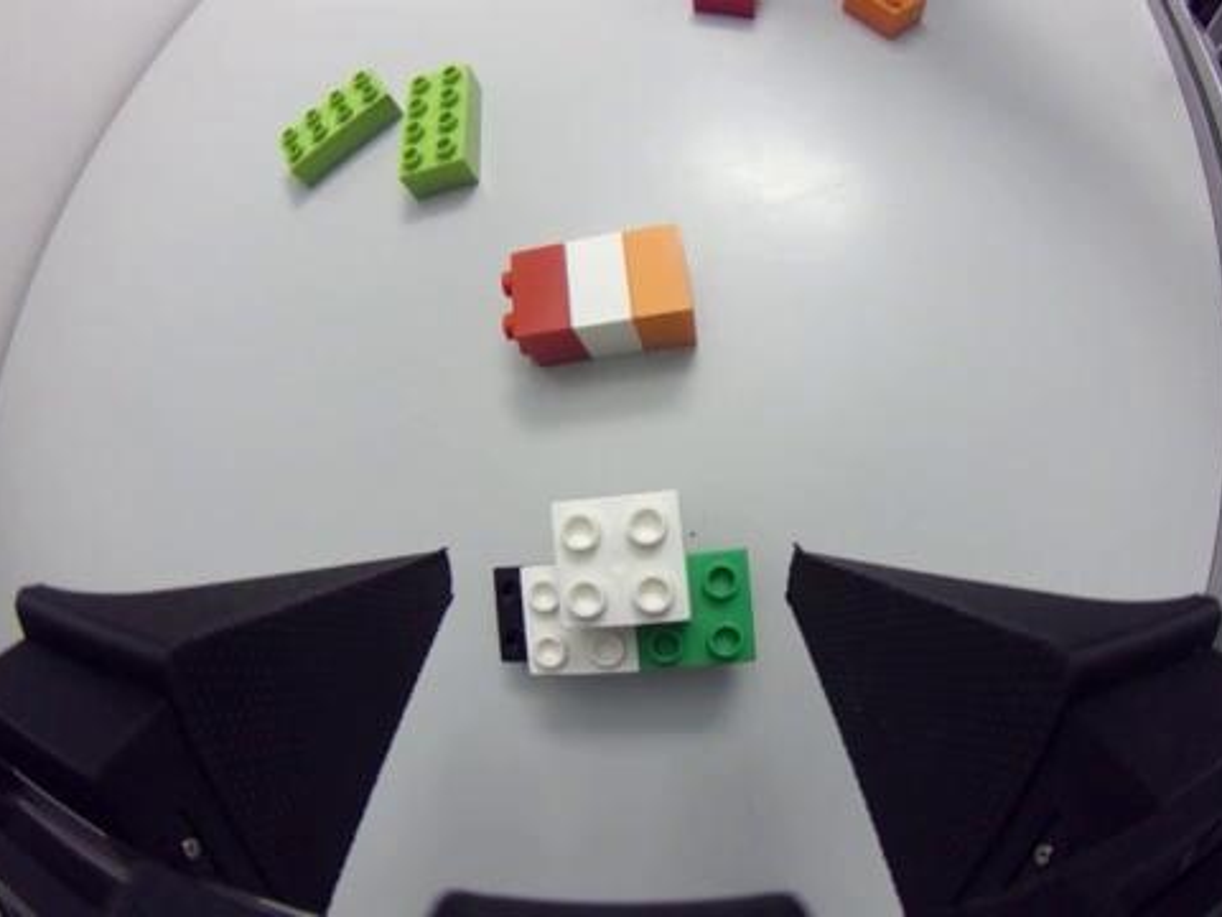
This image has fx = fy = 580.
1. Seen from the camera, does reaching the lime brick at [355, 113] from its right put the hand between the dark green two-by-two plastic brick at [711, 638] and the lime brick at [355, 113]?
Yes
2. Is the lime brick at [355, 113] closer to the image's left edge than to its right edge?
Yes
